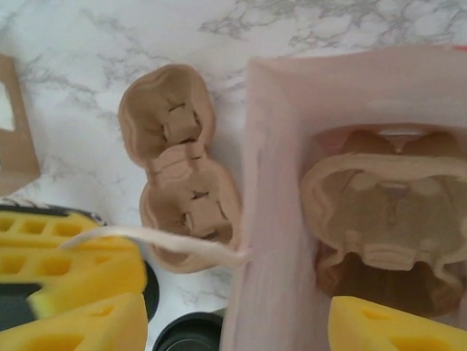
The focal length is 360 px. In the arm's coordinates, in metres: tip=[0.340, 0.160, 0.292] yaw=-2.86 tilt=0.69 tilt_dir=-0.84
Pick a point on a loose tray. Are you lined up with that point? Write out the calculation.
Loose tray: pixel (179, 179)
Spot straight below the gripper: (336, 259)
Offset right in the image ≈ -0.146 m
Offset up in the image ≈ 0.079 m
Image right, in the arm's axes = (cos(yaw), sin(yaw)) = (cos(-2.86), sin(-2.86)) = (-0.961, -0.278)
Image up, in the arm's axes = (-sin(yaw), cos(yaw)) = (0.278, -0.961)
Move = offset right × image right + offset up × image up = -0.146 × (-0.961, -0.278) + 0.079 × (0.278, -0.961) = (0.162, -0.035) m
Goal = tip + move = (0.340, 0.160) + (0.162, -0.035) = (0.502, 0.125) m
Distance to move = √(0.162² + (-0.035)²) = 0.166 m
Lined up (within 0.02 m)? 0.166 ≥ 0.02, so no
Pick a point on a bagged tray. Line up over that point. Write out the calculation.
Bagged tray: pixel (401, 202)
Spot straight below the gripper: (336, 259)
Offset right in the image ≈ 0.054 m
Offset up in the image ≈ 0.043 m
Image right, in the arm's axes = (cos(yaw), sin(yaw)) = (cos(-2.86), sin(-2.86)) = (-0.961, -0.278)
Image up, in the arm's axes = (-sin(yaw), cos(yaw)) = (0.278, -0.961)
Move = offset right × image right + offset up × image up = 0.054 × (-0.961, -0.278) + 0.043 × (0.278, -0.961) = (-0.040, -0.056) m
Goal = tip + move = (0.340, 0.160) + (-0.040, -0.056) = (0.300, 0.104) m
Distance to move = √((-0.040)² + (-0.056)²) = 0.069 m
Lined up to begin with (within 0.02 m)? 0.069 ≥ 0.02, so no
